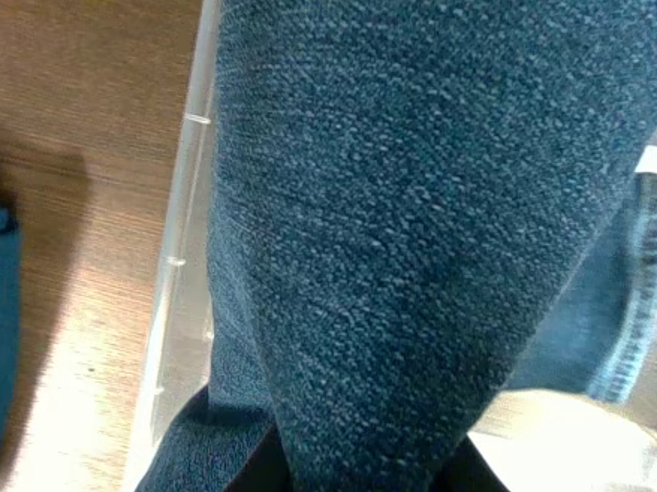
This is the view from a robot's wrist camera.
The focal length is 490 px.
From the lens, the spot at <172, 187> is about 31.4 centimeters away.
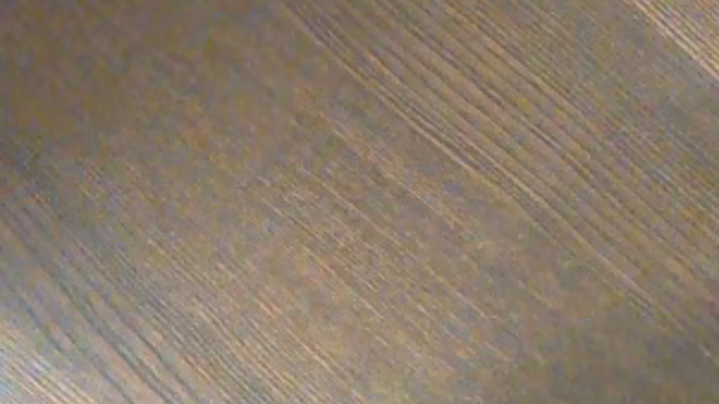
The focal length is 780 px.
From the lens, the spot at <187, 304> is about 33.9 centimeters away.
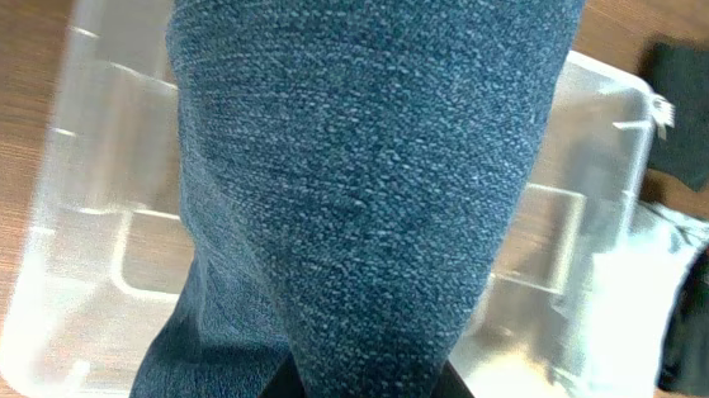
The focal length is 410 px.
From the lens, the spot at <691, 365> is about 51.2 centimeters away.
